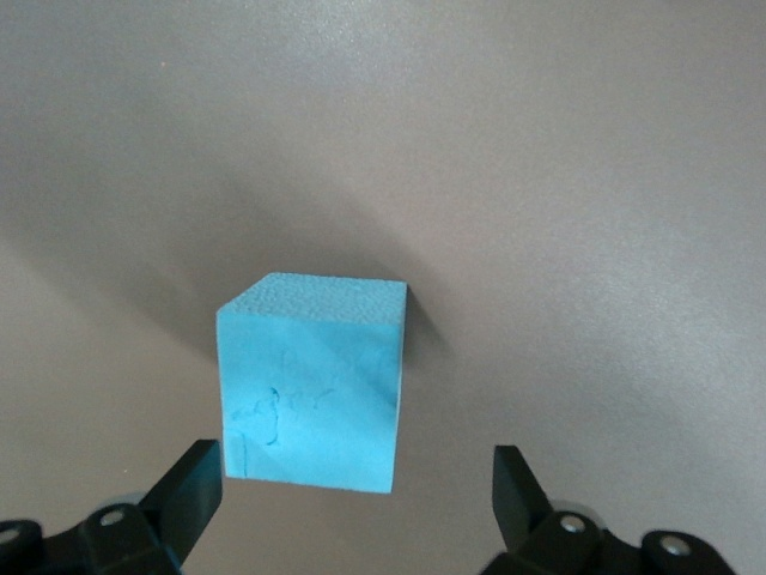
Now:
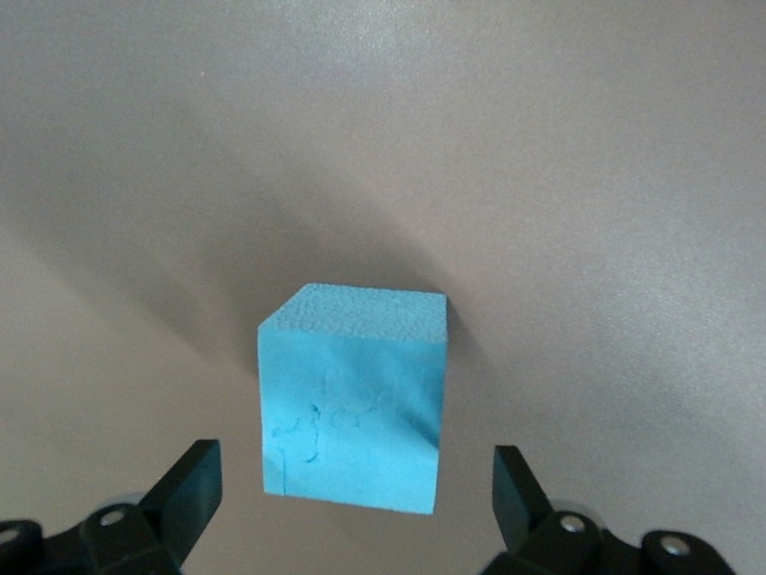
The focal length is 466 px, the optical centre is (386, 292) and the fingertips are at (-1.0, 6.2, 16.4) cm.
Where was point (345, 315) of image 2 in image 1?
[304, 301]
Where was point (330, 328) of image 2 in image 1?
[288, 312]
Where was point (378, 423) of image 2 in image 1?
[336, 404]
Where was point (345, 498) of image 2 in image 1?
[305, 480]
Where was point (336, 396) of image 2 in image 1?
[294, 379]
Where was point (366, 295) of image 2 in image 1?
[328, 283]
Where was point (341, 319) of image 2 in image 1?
[300, 304]
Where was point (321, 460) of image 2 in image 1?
[281, 442]
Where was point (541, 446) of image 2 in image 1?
[502, 429]
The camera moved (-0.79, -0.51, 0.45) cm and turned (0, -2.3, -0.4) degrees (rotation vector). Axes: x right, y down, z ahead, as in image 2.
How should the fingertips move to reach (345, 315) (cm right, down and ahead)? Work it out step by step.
Match in image 1: (304, 301)
Lens distortion: small
Corrected for the turn = (304, 301) rotated by (0, 2.3, 0.4) degrees = (323, 300)
Parallax in x = 323 − 345 = -22 px
Pixels from centre = 323 − 386 = -63 px
Depth = (focal length × move right − pixels from centre × move ahead) ÷ parallax = (466 × (-0.79) − (-63) × 0.45) ÷ (-22) = (-368.14 − (-28.35)) ÷ (-22) = -339.79 ÷ (-22) = 15.4 cm
Right of the camera = (x − centre x) × depth ÷ focal length = (345 − 386) × 15.4 ÷ 466 = -1.4 cm
Down from the camera = (y − centre y) × depth ÷ focal length = (315 − 292) × 15.4 ÷ 466 = 0.8 cm
From the fingertips = (right, down, depth) − fingertips = (-1.4, 0.8, 15.4) − (-1.0, 6.2, 16.4) = (-0.4, -5.4, -1.0) cm
If I closed now, would that point be between the fingertips? no
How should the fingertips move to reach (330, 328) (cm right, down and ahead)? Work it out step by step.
Match in image 1: (288, 312)
Lens distortion: small
Corrected for the turn = (288, 312) rotated by (0, 2.3, 0.4) degrees = (307, 311)
Parallax in x = 307 − 330 = -23 px
Pixels from centre = 307 − 386 = -79 px
Depth = (focal length × move right − pixels from centre × move ahead) ÷ parallax = (466 × (-0.79) − (-79) × 0.45) ÷ (-23) = (-368.14 − (-35.55)) ÷ (-23) = -332.59 ÷ (-23) = 14.5 cm
Right of the camera = (x − centre x) × depth ÷ focal length = (330 − 386) × 14.5 ÷ 466 = -1.7 cm
Down from the camera = (y − centre y) × depth ÷ focal length = (328 − 292) × 14.5 ÷ 466 = 1.1 cm
From the fingertips = (right, down, depth) − fingertips = (-1.7, 1.1, 14.5) − (-1.0, 6.2, 16.4) = (-0.7, -5.1, -1.9) cm
If I closed now, would that point be between the fingertips? no
